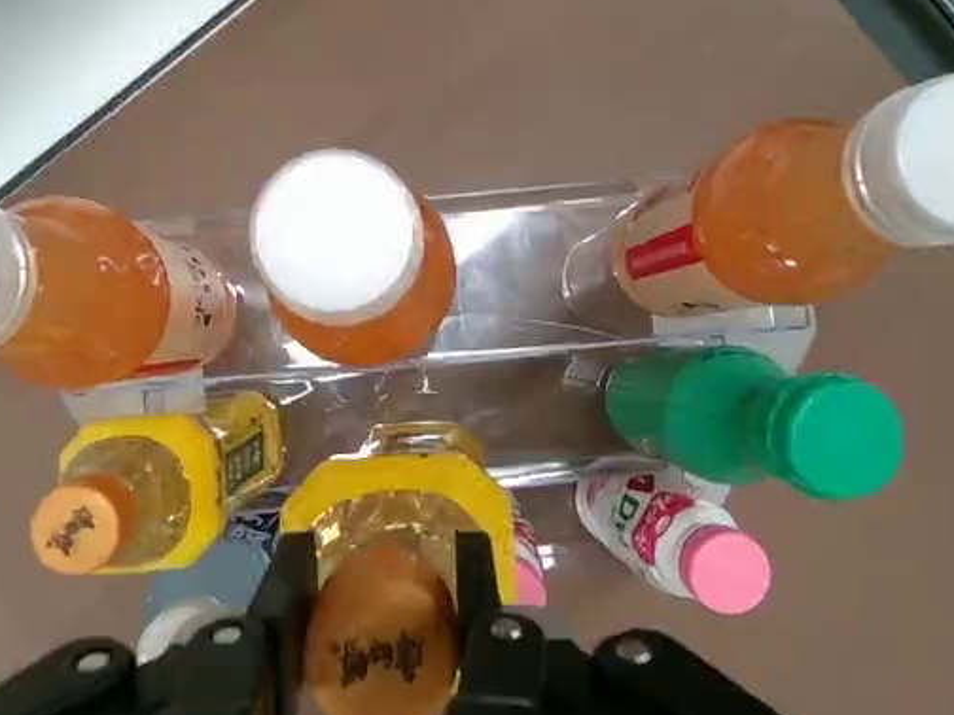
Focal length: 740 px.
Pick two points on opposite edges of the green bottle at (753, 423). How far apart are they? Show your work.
Real size ≈ 5.8 cm
Edge pixels: (738, 485), (769, 361)
Size in the image = √((769 - 738)² + (485 - 361)²) = 128 px
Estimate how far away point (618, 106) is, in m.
0.555
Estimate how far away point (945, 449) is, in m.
0.549
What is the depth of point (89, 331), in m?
0.218
